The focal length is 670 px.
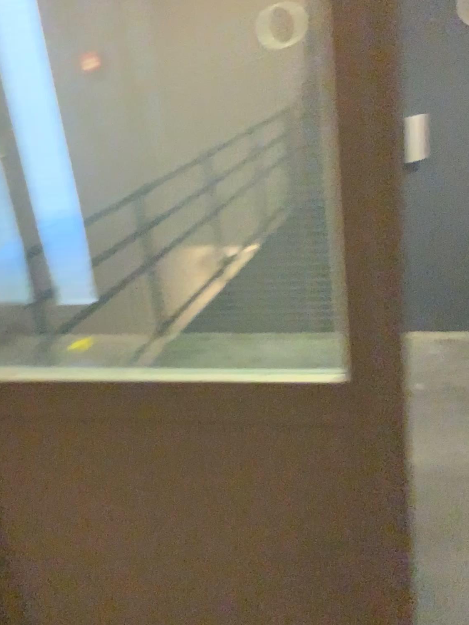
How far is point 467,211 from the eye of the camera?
10.5 feet

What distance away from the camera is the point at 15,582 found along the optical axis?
53.9 inches

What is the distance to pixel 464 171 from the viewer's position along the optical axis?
10.2ft

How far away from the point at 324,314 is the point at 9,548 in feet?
2.66

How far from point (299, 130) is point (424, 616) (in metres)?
1.51

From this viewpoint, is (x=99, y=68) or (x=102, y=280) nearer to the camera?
(x=99, y=68)

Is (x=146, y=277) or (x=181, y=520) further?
(x=181, y=520)

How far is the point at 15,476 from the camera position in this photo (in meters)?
1.28

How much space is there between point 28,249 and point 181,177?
281mm

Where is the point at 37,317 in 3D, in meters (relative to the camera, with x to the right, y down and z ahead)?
(-0.33, 0.01, 1.11)

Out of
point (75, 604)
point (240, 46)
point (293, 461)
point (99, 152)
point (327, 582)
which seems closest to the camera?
point (240, 46)

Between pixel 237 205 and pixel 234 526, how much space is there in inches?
23.2

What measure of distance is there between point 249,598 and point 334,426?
1.39ft

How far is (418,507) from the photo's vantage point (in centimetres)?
236

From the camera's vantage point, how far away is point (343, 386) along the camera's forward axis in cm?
105

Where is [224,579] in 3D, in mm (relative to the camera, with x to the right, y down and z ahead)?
(-18, 502, 1270)

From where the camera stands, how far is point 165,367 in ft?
3.66

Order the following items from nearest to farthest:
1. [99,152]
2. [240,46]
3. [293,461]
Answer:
[240,46] < [99,152] < [293,461]

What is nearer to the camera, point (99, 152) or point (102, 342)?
point (99, 152)

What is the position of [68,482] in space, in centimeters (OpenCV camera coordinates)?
(-31, 32, 126)

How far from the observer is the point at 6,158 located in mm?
997

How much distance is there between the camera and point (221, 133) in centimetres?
93

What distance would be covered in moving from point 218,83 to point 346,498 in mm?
700
